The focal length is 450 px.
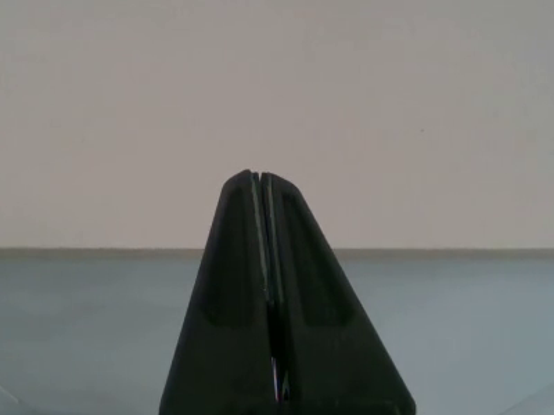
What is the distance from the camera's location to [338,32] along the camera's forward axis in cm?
59.3

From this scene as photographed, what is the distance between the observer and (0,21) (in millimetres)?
549

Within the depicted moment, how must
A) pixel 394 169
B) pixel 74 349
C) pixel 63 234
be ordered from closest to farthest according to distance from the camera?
pixel 63 234 < pixel 394 169 < pixel 74 349

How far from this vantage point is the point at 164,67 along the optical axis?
51.1 centimetres

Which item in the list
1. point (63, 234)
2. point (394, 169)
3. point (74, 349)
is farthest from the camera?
point (74, 349)

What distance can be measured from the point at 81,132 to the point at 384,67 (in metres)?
0.351

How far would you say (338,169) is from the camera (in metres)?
0.426

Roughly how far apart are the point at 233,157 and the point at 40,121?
200 mm

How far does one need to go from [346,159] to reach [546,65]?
0.931 feet

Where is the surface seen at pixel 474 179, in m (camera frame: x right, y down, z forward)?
(0.176, -0.026, 0.428)

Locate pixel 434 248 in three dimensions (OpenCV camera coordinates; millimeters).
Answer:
(123, 32, 374)

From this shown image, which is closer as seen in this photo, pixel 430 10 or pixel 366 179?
pixel 366 179

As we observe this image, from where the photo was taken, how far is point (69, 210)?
1.196 ft

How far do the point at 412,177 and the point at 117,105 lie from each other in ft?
0.988

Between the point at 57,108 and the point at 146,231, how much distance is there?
19.2 cm

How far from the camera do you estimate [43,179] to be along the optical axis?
383 millimetres

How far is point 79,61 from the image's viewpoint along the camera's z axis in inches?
19.76

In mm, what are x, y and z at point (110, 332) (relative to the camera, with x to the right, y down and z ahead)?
(-189, 143, 496)

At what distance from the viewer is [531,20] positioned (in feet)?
1.966

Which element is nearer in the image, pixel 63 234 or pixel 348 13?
pixel 63 234

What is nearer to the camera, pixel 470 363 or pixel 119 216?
pixel 119 216

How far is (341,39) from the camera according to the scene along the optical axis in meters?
0.580

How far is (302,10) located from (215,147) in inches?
12.08
